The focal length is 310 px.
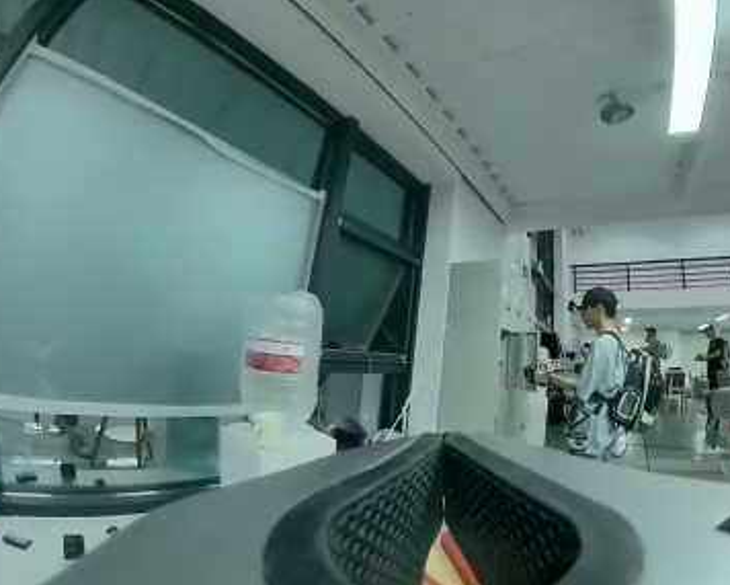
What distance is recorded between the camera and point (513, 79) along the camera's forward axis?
5.124 feet

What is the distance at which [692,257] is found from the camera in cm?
309.2

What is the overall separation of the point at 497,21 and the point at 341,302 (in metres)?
1.923

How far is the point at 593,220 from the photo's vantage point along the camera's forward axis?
99.60 inches

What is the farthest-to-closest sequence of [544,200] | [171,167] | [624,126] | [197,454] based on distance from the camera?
1. [544,200]
2. [624,126]
3. [197,454]
4. [171,167]

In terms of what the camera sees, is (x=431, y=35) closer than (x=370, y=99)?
Yes

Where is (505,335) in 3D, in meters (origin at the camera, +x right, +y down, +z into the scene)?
(0.939, 0.299, 1.936)

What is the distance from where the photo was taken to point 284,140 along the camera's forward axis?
5.660ft

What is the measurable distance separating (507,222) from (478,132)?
1326 mm

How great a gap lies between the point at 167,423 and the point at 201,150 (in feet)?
3.960

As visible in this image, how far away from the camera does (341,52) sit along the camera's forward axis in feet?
4.742

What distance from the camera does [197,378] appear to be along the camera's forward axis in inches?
52.14

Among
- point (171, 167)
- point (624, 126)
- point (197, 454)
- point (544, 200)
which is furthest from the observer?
point (544, 200)

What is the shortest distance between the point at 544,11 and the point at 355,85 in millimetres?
1106

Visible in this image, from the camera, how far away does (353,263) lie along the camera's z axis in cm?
207.6

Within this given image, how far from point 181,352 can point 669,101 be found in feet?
8.743

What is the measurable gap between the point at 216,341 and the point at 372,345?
1277 mm

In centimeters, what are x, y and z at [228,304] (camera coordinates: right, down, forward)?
(-63.7, 5.7, 144.3)

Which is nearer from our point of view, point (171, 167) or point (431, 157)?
point (171, 167)

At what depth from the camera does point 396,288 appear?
2.405 metres

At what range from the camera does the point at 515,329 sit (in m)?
2.048

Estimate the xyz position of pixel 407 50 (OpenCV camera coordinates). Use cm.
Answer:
(19.2, -145.6, 157.4)
